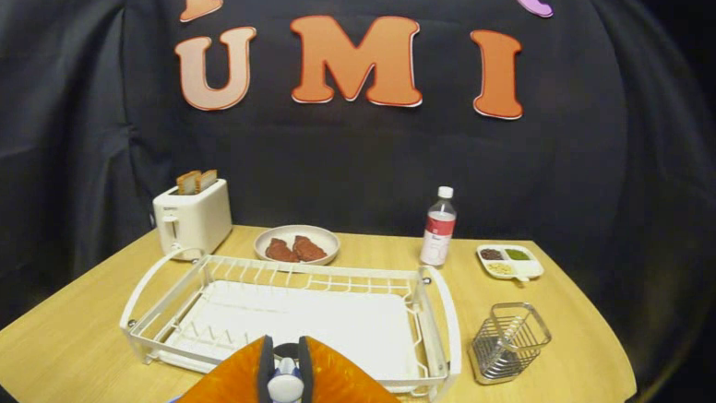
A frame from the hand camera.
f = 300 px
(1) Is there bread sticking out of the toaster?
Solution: Yes, bread is sticking out of the top of the toaster.
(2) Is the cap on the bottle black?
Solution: No, it's white.
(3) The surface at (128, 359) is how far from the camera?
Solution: 0.264 meters
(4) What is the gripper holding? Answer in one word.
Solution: Nothing
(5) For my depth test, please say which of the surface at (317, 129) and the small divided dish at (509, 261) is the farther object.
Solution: the surface at (317, 129)
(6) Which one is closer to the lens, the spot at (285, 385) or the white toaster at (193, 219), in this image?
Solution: the spot at (285, 385)
